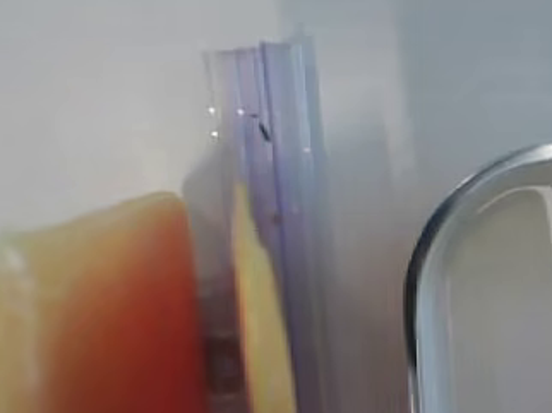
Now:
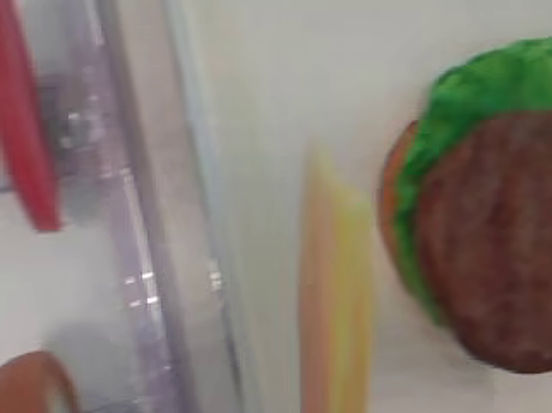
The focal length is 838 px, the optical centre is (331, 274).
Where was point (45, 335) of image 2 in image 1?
out of view
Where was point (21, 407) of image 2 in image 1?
out of view
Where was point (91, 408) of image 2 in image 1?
out of view
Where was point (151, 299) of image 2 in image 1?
out of view
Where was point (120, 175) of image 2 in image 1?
out of view
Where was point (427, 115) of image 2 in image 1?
out of view
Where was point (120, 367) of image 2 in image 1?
out of view
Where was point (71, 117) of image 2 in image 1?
out of view
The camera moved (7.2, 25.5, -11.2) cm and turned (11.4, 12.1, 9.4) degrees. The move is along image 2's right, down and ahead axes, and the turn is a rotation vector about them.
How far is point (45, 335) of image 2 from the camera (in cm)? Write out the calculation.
Same point in image 1: out of view, so can't triangulate
Estimated depth ≈ 29.9 cm
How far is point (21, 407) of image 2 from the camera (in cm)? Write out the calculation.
Same point in image 1: out of view, so can't triangulate
Estimated depth ≈ 22.0 cm
